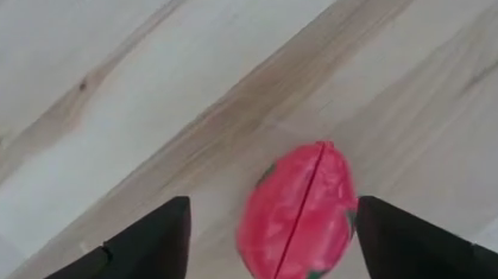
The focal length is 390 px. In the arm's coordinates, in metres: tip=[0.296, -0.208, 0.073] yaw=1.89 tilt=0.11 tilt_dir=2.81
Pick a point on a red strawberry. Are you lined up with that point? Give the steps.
Red strawberry: at (297, 221)
Where the gripper would land: (252, 147)
Error right in the image ~ 0.015 m
Error up in the image ~ -0.020 m
Image right, in the arm's axes = (cos(yaw), sin(yaw)) = (cos(1.89), sin(1.89)) = (-0.314, 0.949)
Image up, in the arm's axes = (-sin(yaw), cos(yaw)) = (-0.949, -0.314)
Move = error right * image right + error up * image up = 0.015 * (-0.314, 0.949) + (-0.020) * (-0.949, -0.314) = (0.014, 0.021) m
New position = tip + move = (0.296, -0.208) + (0.014, 0.021) = (0.310, -0.187) m
Length of the move = sqrt(0.014**2 + 0.021**2) = 0.025 m
Lined up (within 0.02 m)? 0.025 >= 0.02, so no
